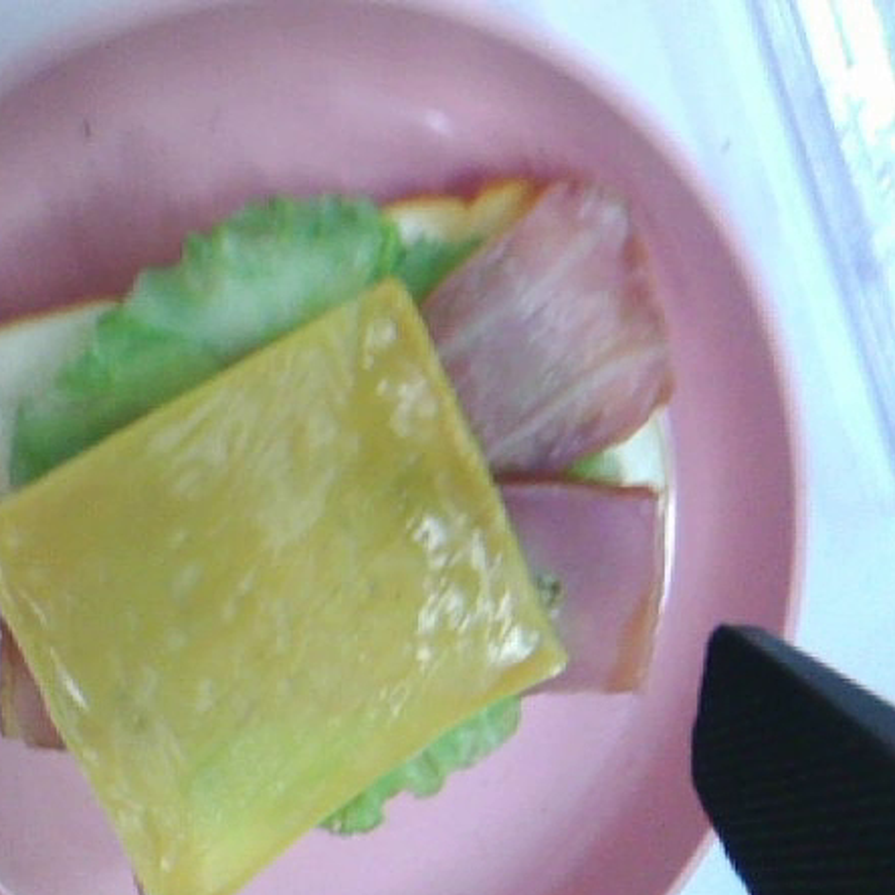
Input: Direction check: does moving the half-built bread-lettuce-bacon sandwich to the round pink plate at pixel (132, 132) mean going left or right in the image?
Output: left
Input: Is the half-built bread-lettuce-bacon sandwich down or up from the round pink plate at pixel (132, 132), going by the image?
Output: down
